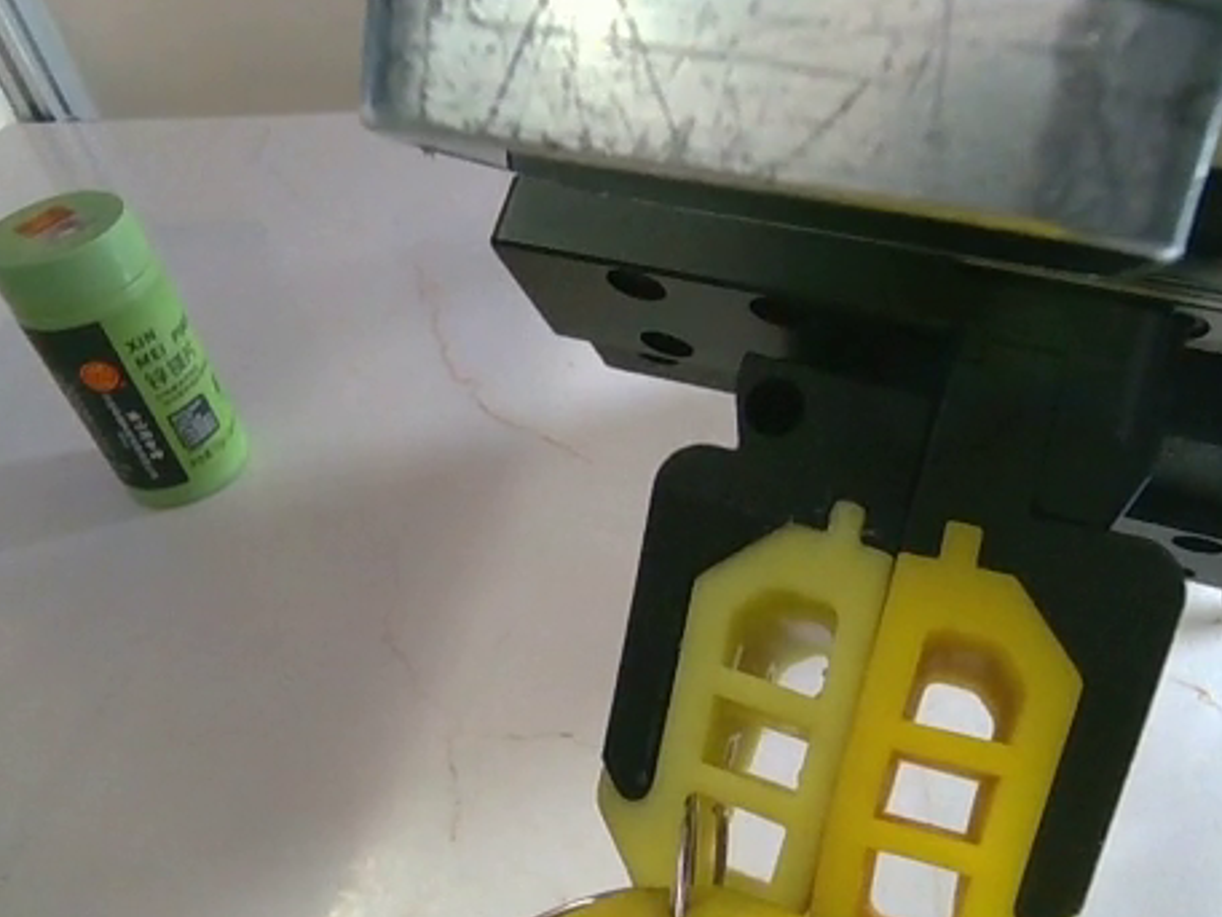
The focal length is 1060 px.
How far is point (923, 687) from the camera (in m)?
0.110
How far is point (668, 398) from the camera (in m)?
0.419
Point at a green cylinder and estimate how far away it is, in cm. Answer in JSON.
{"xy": [119, 347], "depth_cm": 35.5}
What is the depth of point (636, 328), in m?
0.125
